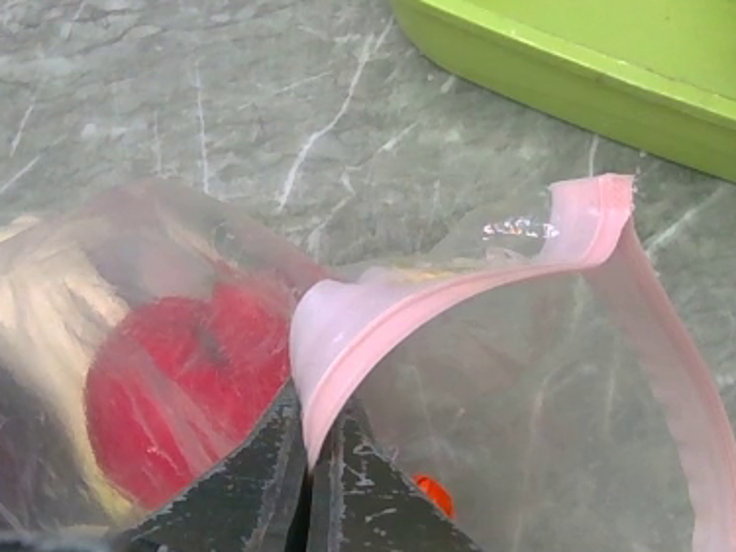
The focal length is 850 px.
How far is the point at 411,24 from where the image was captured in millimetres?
386

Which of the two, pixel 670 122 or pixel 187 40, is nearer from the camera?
pixel 670 122

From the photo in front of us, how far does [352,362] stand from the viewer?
0.119 meters

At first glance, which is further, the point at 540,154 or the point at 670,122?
the point at 540,154

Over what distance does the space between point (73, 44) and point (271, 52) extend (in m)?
0.105

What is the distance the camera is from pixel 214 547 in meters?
0.076

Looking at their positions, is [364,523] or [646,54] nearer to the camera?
[364,523]

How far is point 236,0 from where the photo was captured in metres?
0.453

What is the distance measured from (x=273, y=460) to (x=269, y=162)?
326 mm

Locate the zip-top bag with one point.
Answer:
(513,409)

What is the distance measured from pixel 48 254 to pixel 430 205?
0.174 meters

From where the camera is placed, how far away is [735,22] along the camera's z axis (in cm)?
43.5

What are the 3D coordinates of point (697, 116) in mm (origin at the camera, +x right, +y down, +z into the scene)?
(131, -63, 339)

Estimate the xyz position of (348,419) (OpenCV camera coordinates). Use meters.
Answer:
(-0.003, 0.020, 0.119)

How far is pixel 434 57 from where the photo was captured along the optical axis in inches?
16.11

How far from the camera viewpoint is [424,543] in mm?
79

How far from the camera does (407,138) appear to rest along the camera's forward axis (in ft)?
1.375

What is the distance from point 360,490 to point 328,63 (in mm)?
369
